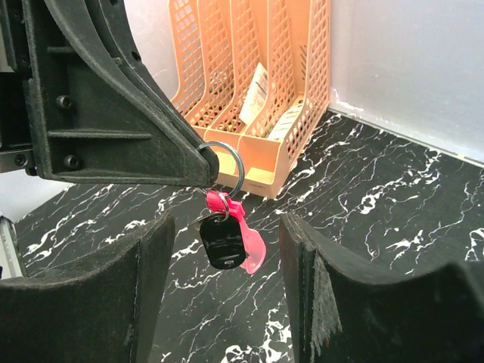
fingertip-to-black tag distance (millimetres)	13
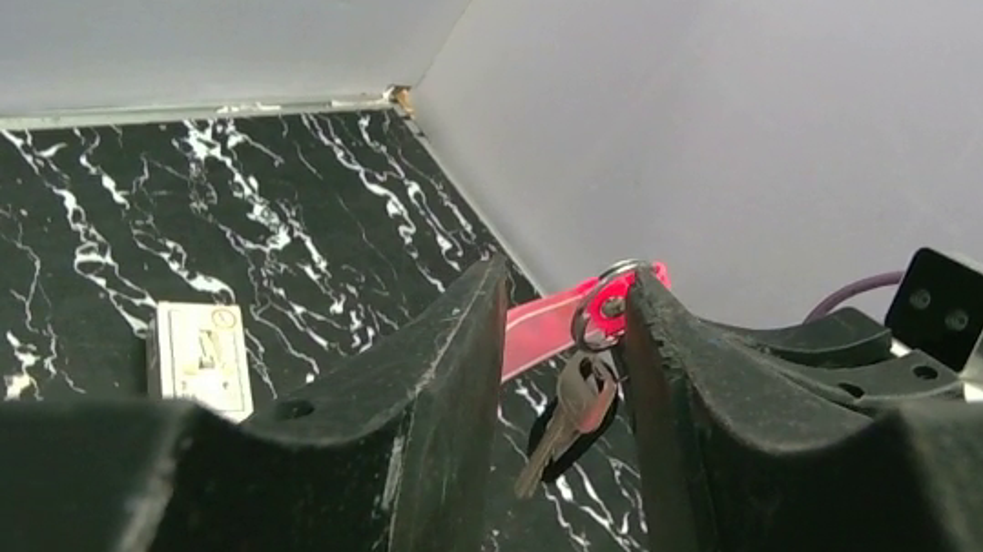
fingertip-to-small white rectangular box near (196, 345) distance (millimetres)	405
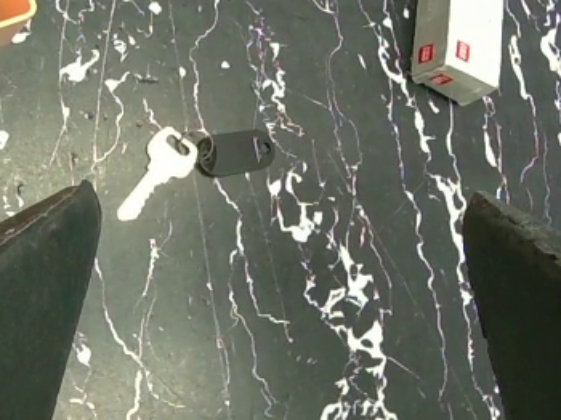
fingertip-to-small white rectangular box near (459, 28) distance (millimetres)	300
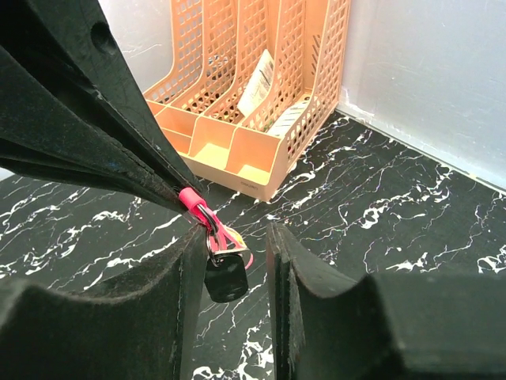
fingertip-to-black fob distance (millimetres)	25
